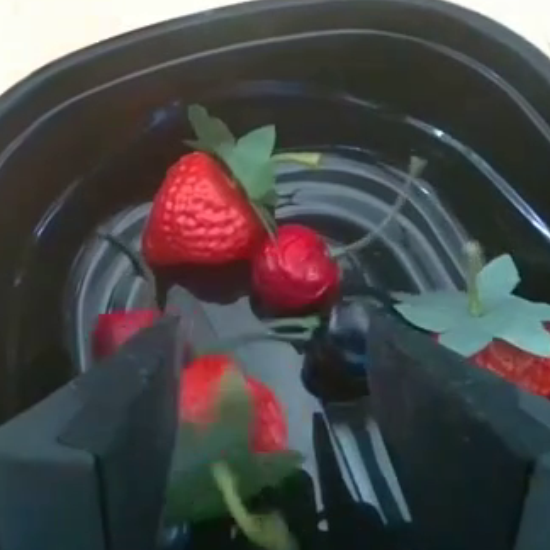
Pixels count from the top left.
- Sliding the round red berry away from the produce? Push it left or right, as the camera sees it?
- right
- Is a leftward move in the image the correct choice for getting from the produce to the round red berry?
- no
